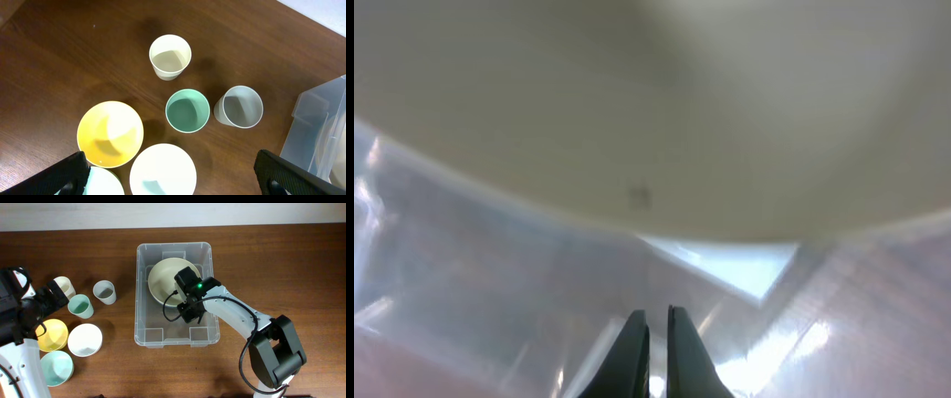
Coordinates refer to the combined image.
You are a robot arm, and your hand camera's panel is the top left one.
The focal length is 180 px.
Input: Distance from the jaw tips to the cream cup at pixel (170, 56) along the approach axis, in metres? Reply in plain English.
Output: 0.32 metres or so.
